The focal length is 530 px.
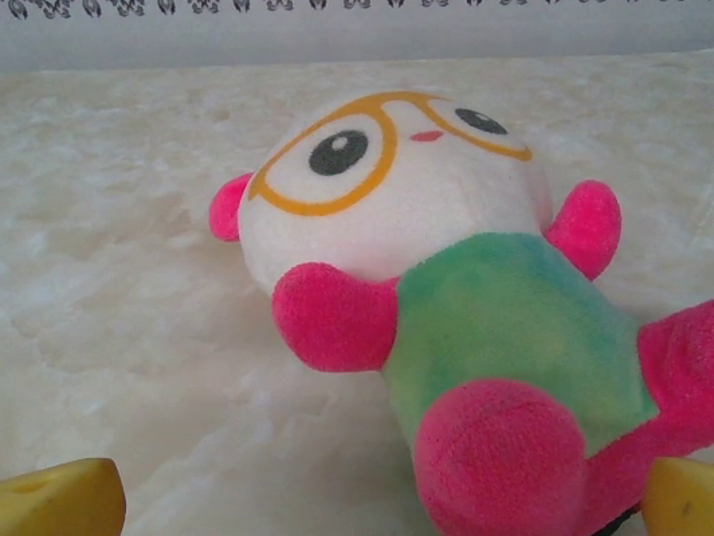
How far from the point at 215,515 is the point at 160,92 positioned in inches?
13.05

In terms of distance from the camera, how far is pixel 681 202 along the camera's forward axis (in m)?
0.275

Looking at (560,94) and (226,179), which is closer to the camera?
(226,179)

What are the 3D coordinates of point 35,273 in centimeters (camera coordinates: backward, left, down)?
(-26.7, 15.9, 0.3)

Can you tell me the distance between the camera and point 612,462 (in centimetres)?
13.2

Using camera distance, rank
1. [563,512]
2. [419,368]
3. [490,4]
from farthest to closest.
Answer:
[490,4] > [419,368] > [563,512]

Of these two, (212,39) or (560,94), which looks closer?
(560,94)

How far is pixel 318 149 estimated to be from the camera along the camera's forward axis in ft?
0.630

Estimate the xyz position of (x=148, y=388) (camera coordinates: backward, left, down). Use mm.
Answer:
(-213, 83, 48)

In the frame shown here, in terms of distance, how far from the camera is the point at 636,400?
13.6cm

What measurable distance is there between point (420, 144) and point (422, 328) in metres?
0.067

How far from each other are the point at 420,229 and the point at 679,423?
0.296 ft

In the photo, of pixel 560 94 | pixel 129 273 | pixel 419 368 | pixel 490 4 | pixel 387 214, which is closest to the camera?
pixel 419 368

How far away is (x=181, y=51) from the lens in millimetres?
442

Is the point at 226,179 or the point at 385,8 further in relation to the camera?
the point at 385,8

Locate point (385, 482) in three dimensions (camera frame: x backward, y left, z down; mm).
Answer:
(-177, -10, 73)

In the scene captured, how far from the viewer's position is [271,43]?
43.4cm

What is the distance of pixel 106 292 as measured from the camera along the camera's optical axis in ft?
0.835

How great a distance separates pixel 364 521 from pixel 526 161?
0.138 metres

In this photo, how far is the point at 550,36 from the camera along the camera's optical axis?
41.7cm

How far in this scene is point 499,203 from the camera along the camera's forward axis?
17.1 cm

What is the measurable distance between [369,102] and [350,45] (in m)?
0.257

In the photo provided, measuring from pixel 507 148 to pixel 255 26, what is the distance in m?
0.309
